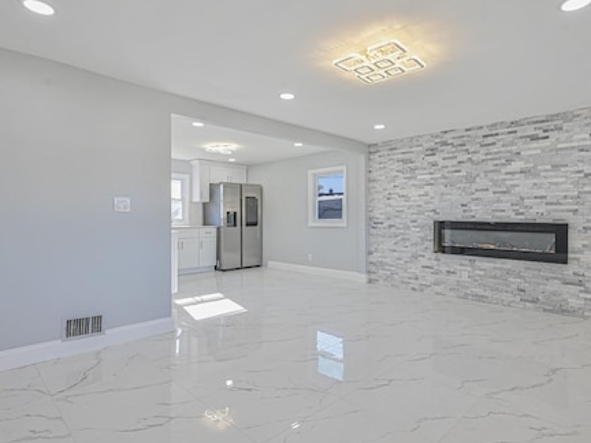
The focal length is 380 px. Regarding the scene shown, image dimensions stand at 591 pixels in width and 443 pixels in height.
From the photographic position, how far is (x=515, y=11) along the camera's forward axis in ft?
6.89

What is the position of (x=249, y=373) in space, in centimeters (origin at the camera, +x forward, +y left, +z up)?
(270, 32, -108)

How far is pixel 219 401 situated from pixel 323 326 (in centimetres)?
173

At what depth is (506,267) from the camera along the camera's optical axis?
459 centimetres

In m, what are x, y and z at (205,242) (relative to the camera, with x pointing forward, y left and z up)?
(7.74, 1.79, -0.43)

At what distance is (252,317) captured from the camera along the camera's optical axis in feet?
13.8

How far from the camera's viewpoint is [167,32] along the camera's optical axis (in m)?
2.48

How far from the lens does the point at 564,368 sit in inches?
106

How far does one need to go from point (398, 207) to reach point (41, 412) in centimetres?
484

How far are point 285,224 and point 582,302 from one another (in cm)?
520

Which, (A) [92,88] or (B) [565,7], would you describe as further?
(A) [92,88]

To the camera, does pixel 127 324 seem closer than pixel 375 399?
No

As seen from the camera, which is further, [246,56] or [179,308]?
[179,308]

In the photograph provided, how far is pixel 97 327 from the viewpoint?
3285mm

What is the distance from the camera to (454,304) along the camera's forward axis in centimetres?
472

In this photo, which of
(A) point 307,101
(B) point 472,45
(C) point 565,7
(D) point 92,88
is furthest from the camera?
(A) point 307,101

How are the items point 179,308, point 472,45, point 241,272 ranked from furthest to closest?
1. point 241,272
2. point 179,308
3. point 472,45

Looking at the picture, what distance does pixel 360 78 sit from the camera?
309 centimetres

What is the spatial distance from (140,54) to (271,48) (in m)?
0.98

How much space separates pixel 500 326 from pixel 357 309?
1.54 meters

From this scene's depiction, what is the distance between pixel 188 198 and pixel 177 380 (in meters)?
5.85

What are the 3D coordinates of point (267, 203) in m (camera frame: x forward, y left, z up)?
(8.31, 0.59, 0.41)

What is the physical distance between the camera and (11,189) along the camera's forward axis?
2890mm
